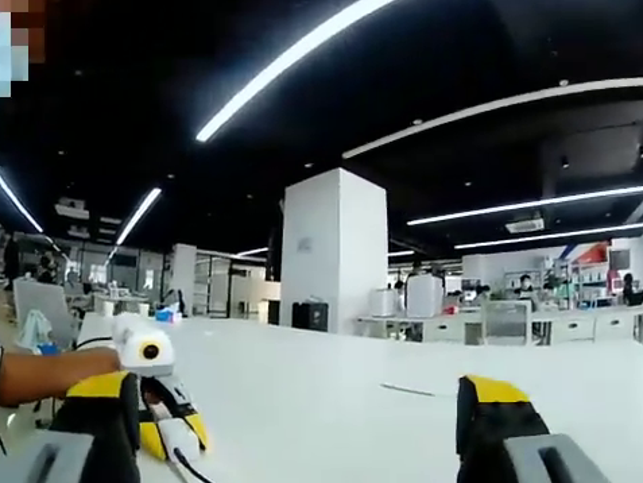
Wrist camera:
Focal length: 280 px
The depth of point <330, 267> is 11 feet.
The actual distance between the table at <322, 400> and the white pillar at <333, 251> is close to 10 feet.
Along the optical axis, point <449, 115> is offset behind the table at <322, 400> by 7 feet.
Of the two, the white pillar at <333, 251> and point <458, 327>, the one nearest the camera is point <458, 327>.
